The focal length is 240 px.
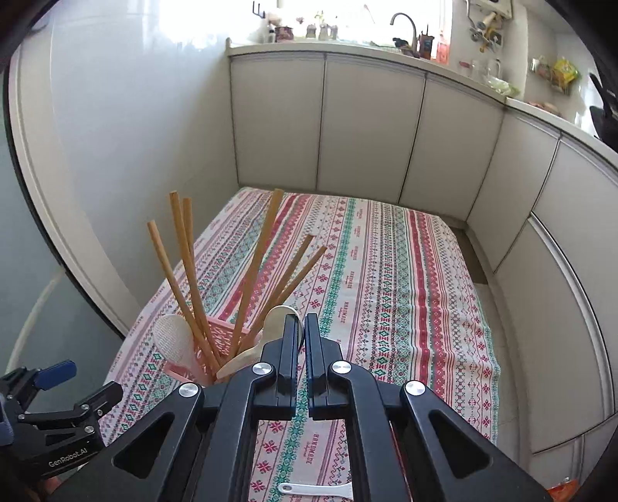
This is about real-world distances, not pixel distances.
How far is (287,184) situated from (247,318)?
2.877 feet

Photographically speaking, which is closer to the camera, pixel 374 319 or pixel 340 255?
pixel 374 319

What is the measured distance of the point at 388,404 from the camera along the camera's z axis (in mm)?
64

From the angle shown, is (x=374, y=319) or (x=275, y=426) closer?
(x=275, y=426)

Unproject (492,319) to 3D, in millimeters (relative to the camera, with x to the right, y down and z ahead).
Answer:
(748, 231, 687)

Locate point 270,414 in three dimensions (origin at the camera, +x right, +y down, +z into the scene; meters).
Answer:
(-0.011, 0.052, 0.068)

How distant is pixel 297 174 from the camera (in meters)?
1.05

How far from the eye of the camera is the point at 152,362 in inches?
10.75

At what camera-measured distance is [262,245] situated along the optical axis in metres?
0.19

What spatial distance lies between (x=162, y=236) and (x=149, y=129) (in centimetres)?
33.3

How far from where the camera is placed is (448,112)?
2.244 ft

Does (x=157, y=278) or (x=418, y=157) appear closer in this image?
(x=157, y=278)

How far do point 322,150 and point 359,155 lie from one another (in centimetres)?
16.1

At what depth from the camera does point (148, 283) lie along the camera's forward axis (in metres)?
0.60

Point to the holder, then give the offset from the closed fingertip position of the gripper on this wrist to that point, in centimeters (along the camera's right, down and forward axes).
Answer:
(219, 338), offset (-9.2, 4.9, 11.3)

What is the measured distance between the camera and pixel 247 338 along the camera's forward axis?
0.21 m

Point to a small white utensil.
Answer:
(312, 489)

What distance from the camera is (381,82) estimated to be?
68.2cm

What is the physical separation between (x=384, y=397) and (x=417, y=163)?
1.06 metres
